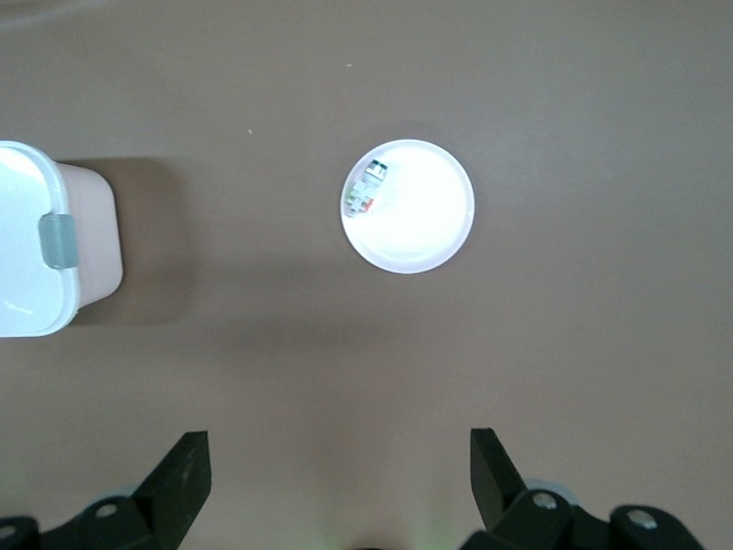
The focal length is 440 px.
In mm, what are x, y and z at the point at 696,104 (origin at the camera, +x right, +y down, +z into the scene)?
(430, -226, 576)

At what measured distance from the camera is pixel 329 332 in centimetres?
67.5

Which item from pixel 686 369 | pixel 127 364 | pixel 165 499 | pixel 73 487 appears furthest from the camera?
pixel 73 487

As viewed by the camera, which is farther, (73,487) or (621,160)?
(73,487)

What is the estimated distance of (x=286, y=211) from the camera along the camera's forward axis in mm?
652

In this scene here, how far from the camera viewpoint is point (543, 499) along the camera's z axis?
0.340 ft

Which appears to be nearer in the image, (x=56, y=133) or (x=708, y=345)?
(x=708, y=345)

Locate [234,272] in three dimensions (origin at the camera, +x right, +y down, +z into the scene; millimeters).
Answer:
(-205, -7, 675)

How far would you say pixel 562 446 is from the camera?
2.189ft

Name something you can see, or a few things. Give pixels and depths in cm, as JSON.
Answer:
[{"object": "pink plate", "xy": [418, 213], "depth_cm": 62.9}]

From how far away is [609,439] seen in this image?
65.8cm

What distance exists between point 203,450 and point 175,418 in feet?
2.161

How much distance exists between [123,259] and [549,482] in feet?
2.449

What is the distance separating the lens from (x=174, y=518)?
4.84 inches

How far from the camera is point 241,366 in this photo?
0.698 meters

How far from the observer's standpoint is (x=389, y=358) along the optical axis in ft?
2.204

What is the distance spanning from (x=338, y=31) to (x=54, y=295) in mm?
501

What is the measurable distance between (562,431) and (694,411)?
0.187m
